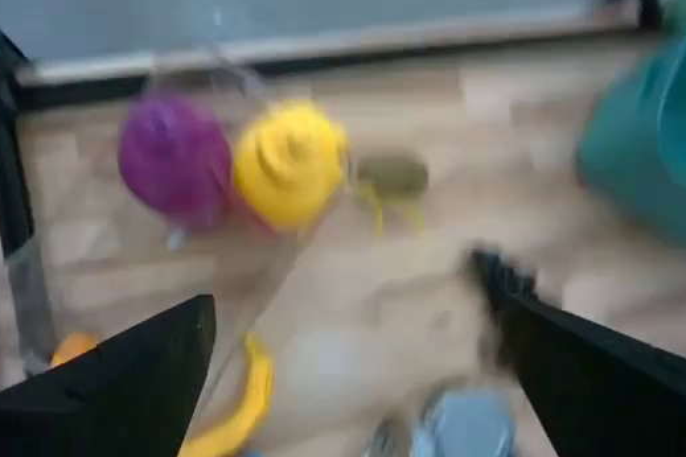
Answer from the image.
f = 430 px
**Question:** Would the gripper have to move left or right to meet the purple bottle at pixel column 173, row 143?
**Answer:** Left.

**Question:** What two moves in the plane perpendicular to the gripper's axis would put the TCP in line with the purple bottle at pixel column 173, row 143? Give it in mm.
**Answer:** 92 mm left, then 23 mm up.

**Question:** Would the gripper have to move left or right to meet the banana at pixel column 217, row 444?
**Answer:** Left.

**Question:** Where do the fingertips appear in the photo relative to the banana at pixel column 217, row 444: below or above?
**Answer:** Above.

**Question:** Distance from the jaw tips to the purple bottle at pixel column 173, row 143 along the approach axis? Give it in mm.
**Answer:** 141 mm.

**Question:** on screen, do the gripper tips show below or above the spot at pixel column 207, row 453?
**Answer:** Above.

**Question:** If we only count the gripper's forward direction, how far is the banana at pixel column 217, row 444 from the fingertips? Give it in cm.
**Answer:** 18.8 cm.

